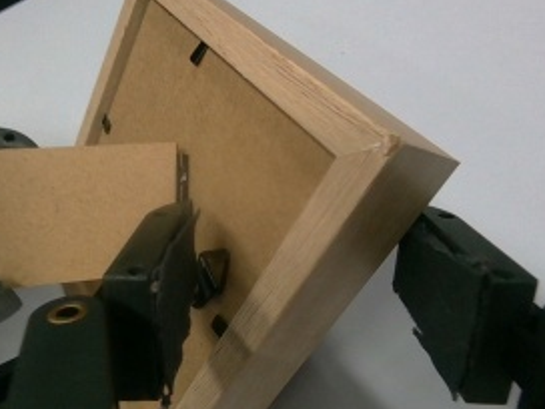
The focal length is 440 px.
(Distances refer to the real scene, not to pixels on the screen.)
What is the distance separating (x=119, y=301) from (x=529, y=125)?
0.199 m

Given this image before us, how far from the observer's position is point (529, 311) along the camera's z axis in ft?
0.229

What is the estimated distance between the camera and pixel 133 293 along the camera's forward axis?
2.53 inches

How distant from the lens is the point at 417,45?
25.1 centimetres

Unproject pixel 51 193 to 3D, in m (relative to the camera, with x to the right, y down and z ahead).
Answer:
(-0.062, -0.003, 0.119)

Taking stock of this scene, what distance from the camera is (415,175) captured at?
8.9 cm

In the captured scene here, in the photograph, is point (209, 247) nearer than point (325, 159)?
No

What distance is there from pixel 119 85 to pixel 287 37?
0.158m

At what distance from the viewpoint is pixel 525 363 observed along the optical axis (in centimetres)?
6.7

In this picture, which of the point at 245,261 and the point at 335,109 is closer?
the point at 335,109

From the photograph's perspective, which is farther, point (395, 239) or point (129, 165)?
point (129, 165)

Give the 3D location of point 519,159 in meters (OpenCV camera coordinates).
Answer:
(0.105, -0.019, 0.189)

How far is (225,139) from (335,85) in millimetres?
33

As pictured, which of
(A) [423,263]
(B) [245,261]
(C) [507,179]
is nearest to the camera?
(A) [423,263]

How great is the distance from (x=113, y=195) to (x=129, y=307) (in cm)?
6.2

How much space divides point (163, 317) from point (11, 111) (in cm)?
28.8

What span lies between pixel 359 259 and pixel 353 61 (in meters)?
0.184

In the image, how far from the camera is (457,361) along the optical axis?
7.5cm

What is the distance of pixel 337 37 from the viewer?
271mm

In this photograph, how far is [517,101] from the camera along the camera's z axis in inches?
8.26

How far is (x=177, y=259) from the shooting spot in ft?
0.253

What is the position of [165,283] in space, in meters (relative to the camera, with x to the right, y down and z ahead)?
(-0.017, 0.013, 0.069)

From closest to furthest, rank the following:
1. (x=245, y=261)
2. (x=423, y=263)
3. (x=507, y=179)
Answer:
(x=423, y=263)
(x=245, y=261)
(x=507, y=179)
